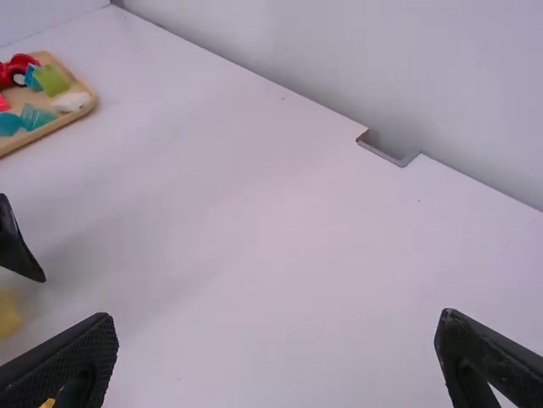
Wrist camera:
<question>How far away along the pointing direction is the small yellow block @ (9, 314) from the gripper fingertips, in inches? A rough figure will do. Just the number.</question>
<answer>6</answer>
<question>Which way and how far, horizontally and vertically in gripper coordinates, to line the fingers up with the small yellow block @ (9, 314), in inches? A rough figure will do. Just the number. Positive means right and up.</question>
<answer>[-9, -5]</answer>
